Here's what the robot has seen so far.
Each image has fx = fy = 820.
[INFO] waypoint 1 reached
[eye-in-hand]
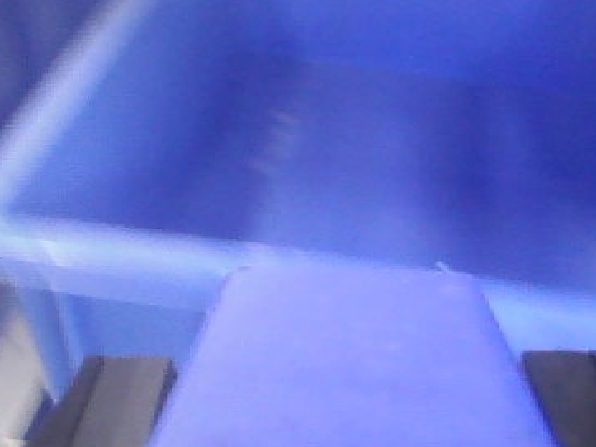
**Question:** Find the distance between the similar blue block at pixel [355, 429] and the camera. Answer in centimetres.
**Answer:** Depth: 8.0 cm.

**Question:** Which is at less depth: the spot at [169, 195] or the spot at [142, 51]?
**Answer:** It looks like the spot at [142, 51] is nearer.

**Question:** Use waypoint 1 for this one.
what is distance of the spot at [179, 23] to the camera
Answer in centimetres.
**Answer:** 57.5 cm, roughly.

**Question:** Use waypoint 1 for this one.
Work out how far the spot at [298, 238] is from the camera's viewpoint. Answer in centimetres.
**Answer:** 59.4 cm, roughly.

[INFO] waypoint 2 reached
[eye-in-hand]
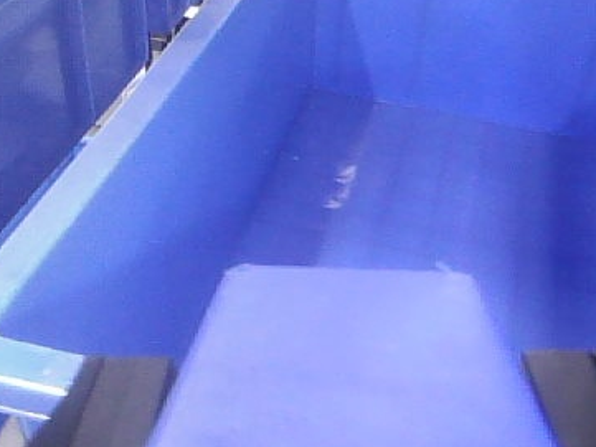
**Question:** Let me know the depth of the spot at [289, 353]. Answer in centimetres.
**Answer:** 9.3 cm or so.

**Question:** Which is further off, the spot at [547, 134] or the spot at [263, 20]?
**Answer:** The spot at [547, 134] is deeper.

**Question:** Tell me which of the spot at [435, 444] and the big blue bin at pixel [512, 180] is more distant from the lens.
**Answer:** The big blue bin at pixel [512, 180] is deeper.

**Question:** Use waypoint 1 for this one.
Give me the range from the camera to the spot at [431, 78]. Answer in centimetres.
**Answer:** Approximately 76.3 cm.

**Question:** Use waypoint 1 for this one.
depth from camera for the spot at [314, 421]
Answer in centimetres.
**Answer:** It's 8.1 cm away.

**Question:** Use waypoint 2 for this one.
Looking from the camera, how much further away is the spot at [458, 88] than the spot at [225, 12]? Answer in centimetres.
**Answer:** Estimated 21.4 cm.

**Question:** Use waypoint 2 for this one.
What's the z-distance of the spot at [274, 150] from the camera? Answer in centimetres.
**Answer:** Maybe 61.2 cm.

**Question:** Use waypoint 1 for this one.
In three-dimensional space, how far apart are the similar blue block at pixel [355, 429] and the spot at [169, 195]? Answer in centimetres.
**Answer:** I'd say 53.1 cm.

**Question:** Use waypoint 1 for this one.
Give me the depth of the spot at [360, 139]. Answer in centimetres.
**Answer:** Around 69.2 cm.

